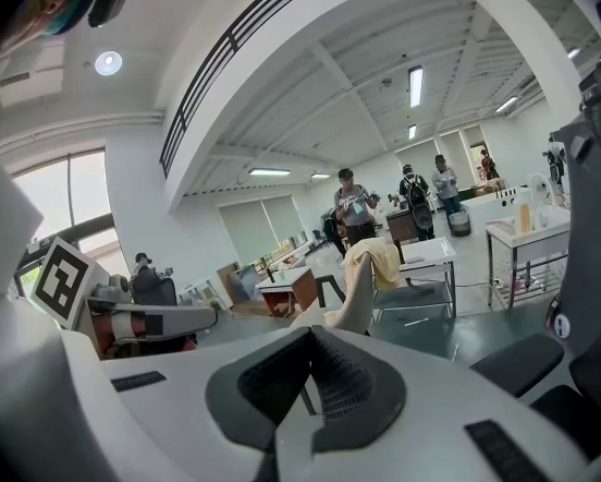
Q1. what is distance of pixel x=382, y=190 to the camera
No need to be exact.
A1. approx. 5.3 meters

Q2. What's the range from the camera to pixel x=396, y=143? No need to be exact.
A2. approx. 4.6 meters

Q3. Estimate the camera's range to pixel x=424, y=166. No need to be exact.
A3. approx. 4.3 meters

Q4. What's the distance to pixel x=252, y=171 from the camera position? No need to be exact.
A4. approx. 3.0 meters

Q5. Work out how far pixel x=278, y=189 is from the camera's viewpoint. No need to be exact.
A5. approx. 6.0 meters

